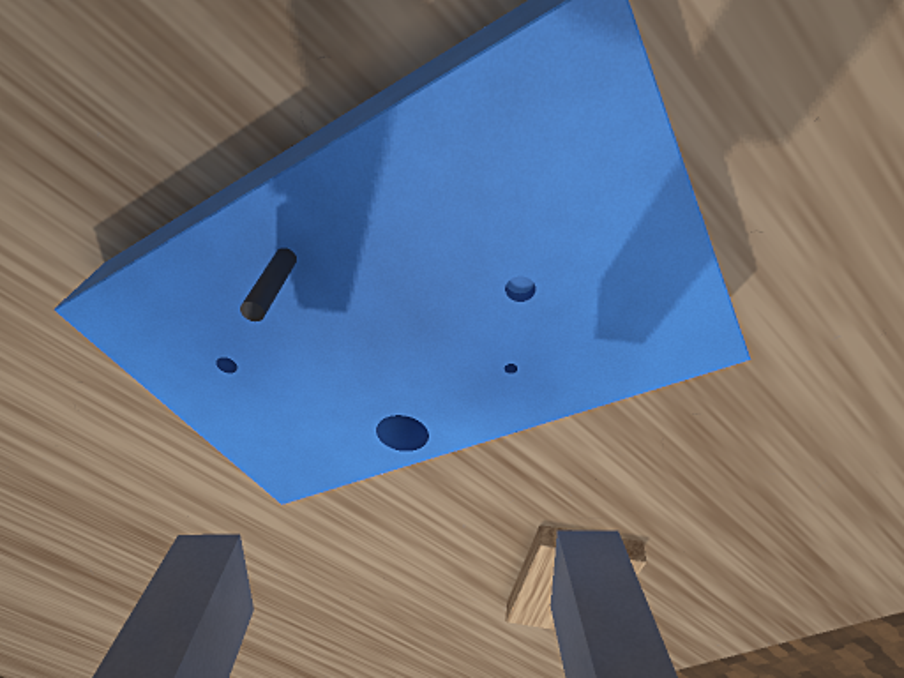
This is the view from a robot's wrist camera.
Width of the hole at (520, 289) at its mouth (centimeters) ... 0.9
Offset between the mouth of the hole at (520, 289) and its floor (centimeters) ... 0.4
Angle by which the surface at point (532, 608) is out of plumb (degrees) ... 90
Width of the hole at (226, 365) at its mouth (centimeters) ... 0.7
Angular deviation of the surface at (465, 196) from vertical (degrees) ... 90
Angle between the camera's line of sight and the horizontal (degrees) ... 51
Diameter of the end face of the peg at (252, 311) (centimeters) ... 0.6
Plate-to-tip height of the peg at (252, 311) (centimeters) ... 2.6
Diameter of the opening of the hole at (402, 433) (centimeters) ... 1.9
